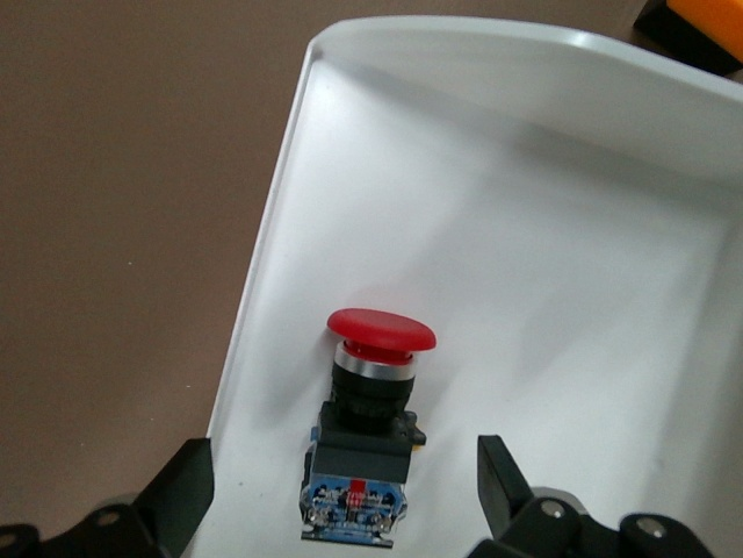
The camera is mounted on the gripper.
Camera distance of the red-capped button at pixel x=368, y=395 (centimetres)? Just the number.
15.0
Determine the vertical component, in the gripper camera image, of the red-capped button at pixel x=368, y=395's offset from the gripper's pointing line. Give it in centimetres.
up: 2.3
What lateral offset separates the red-capped button at pixel x=368, y=395 from the gripper's fingertips (centimetres)?
right: 0.9
